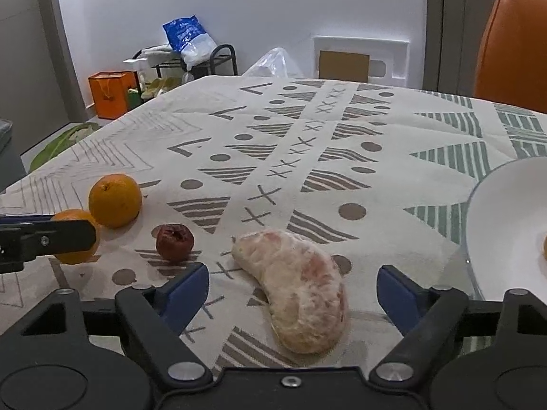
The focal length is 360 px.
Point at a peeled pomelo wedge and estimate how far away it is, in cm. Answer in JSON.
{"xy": [296, 291], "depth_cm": 17.6}
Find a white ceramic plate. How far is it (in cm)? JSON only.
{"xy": [534, 213], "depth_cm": 20.1}
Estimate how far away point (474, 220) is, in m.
0.176
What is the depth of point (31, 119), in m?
2.102
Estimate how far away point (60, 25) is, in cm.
201.0
